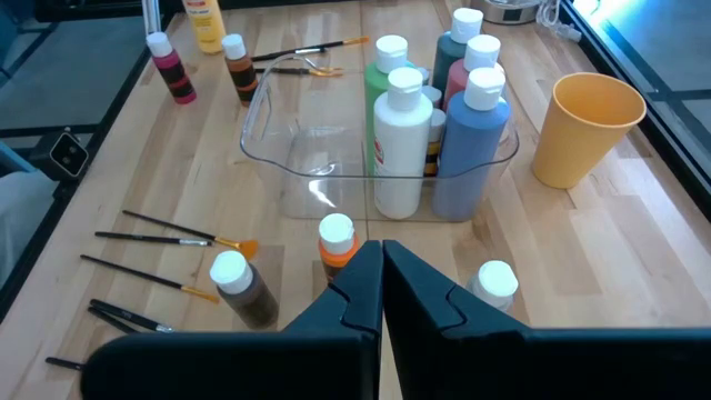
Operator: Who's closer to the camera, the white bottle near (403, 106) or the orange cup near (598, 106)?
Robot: The white bottle.
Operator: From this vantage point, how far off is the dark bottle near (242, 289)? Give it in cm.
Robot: 26.7 centimetres.
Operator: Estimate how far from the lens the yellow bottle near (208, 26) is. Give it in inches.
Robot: 23.0 inches.
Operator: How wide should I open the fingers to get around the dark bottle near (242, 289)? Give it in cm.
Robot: 3.1 centimetres.
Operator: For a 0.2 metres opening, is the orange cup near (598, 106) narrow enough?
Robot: Yes.
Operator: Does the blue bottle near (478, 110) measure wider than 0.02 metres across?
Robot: Yes.
